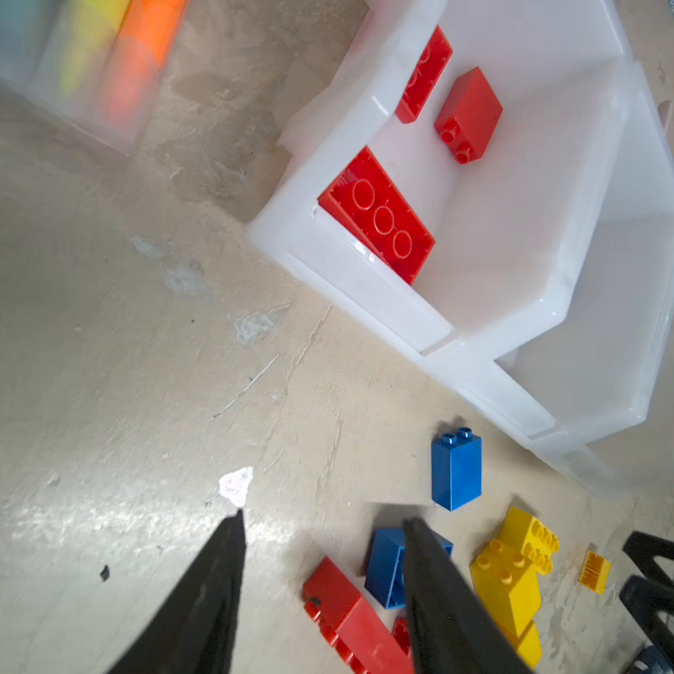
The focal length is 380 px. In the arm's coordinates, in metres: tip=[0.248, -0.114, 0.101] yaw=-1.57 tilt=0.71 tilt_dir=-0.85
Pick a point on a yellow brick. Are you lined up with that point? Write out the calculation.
Yellow brick: pixel (503, 572)
Spot straight below the gripper: (209, 444)
Gap right in the picture ≈ 0.200 m
Gap up in the picture ≈ -0.114 m
Picture right, in the arm's axes = (cos(yaw), sin(yaw)) = (cos(-1.57), sin(-1.57)) = (0.001, -1.000)
Picture up, in the arm's axes = (-sin(yaw), cos(yaw)) = (1.000, 0.001)
Move = gap right * picture right + gap up * picture up = 0.200 * (0.001, -1.000) + (-0.114) * (1.000, 0.001) = (-0.114, -0.200) m
Goal = tip + move = (0.248, -0.114) + (-0.114, -0.200) = (0.134, -0.314) m
Distance to move = sqrt((-0.114)^2 + (-0.200)^2) = 0.230 m
Lined up (within 0.02 m)? 0.230 >= 0.02, so no
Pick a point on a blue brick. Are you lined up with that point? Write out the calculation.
Blue brick: pixel (454, 450)
Spot straight below the gripper: (209, 444)
Gap right in the picture ≈ 0.149 m
Gap up in the picture ≈ -0.025 m
Picture right, in the arm's axes = (cos(yaw), sin(yaw)) = (cos(-1.57), sin(-1.57)) = (0.001, -1.000)
Picture up, in the arm's axes = (-sin(yaw), cos(yaw)) = (1.000, 0.001)
Move = gap right * picture right + gap up * picture up = 0.149 * (0.001, -1.000) + (-0.025) * (1.000, 0.001) = (-0.025, -0.149) m
Goal = tip + move = (0.248, -0.114) + (-0.025, -0.149) = (0.223, -0.263) m
Distance to move = sqrt((-0.025)^2 + (-0.149)^2) = 0.151 m
Lined up (within 0.02 m)? 0.151 >= 0.02, so no
